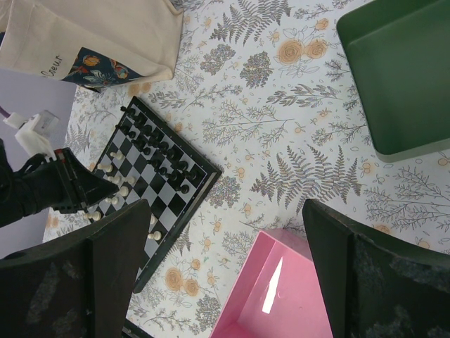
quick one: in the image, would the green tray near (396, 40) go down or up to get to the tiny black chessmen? down
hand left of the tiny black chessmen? No.
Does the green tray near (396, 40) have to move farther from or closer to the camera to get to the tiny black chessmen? farther
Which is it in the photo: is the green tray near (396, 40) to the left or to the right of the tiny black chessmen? right
